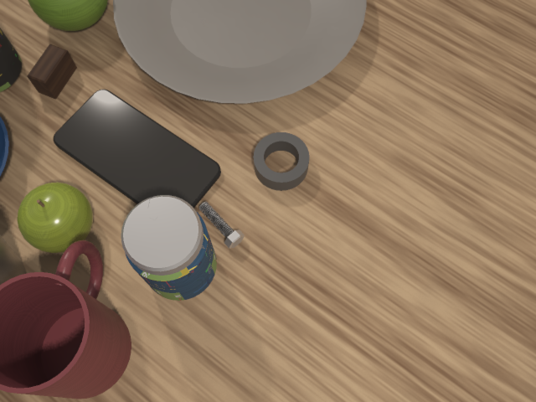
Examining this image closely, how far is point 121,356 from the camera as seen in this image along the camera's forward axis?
0.418m

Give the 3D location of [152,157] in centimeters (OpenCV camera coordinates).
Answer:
(-10.8, -4.1, 50.1)

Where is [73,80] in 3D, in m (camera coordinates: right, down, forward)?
(-0.196, -0.121, 0.542)

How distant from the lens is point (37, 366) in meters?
0.425

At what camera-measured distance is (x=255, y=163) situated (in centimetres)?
48.5

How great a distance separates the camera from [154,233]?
0.381 metres

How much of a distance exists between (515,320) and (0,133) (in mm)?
484

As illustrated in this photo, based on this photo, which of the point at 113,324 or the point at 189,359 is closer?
the point at 113,324

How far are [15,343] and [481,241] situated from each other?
0.389 meters

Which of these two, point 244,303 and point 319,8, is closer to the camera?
point 244,303

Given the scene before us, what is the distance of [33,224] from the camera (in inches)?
16.95

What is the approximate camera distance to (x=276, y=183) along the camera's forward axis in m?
0.482

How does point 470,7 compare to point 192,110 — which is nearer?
point 192,110

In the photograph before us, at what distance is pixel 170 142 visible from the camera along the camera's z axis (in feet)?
1.660

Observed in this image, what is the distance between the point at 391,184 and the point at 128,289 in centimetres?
25.4

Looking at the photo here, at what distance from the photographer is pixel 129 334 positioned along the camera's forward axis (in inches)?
17.54

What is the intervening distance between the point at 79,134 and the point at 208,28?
0.171 m
